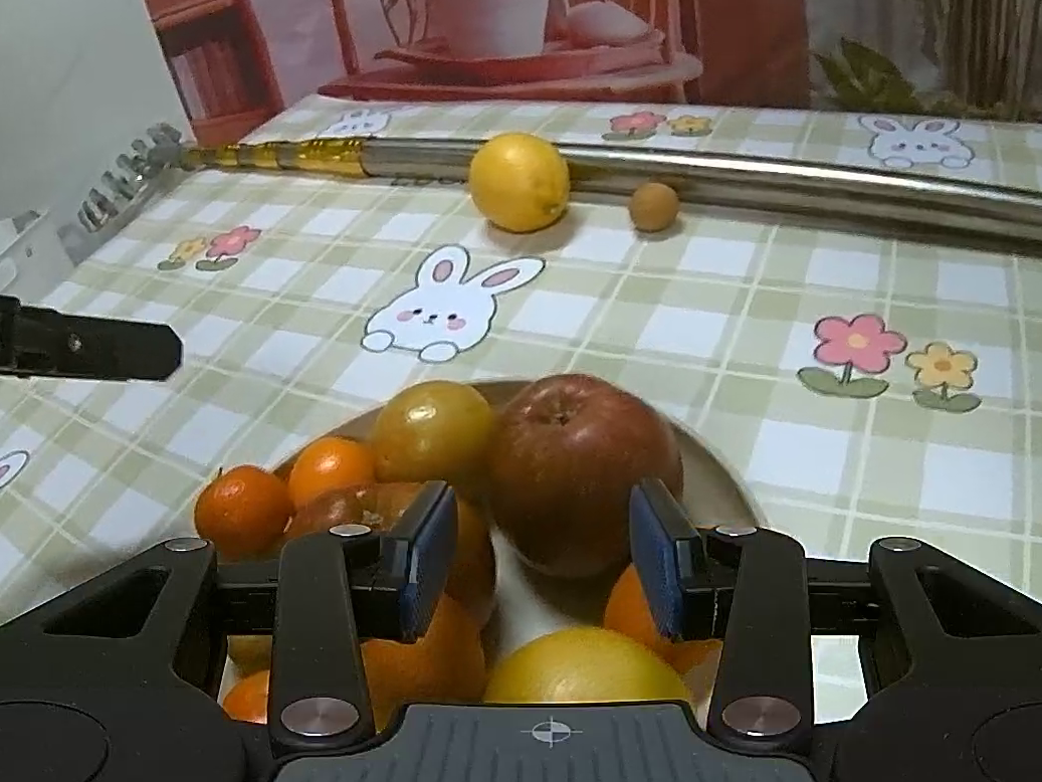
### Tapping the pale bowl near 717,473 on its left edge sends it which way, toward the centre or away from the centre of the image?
away from the centre

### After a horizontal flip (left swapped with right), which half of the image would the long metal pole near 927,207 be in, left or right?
left

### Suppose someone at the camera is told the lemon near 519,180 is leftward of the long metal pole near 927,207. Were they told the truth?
yes

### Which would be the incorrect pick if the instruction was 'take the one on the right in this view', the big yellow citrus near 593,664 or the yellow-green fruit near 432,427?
the yellow-green fruit

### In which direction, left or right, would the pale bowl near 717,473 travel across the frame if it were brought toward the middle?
left

